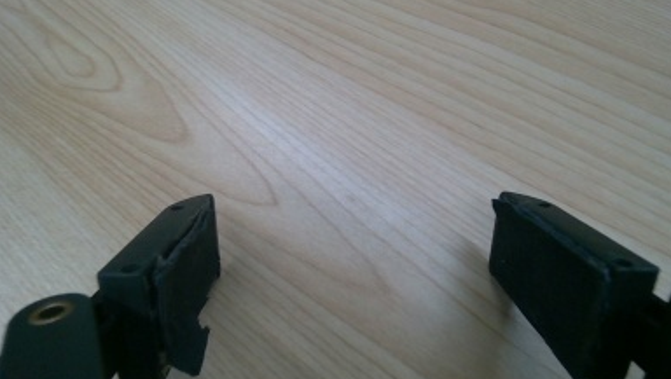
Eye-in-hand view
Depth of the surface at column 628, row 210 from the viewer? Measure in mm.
120
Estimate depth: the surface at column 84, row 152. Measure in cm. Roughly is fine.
12
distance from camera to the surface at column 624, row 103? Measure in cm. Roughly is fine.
14
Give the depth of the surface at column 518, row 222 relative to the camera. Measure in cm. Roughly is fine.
8
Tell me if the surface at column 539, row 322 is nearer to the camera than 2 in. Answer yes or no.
No
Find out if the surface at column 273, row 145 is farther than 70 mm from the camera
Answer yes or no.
Yes
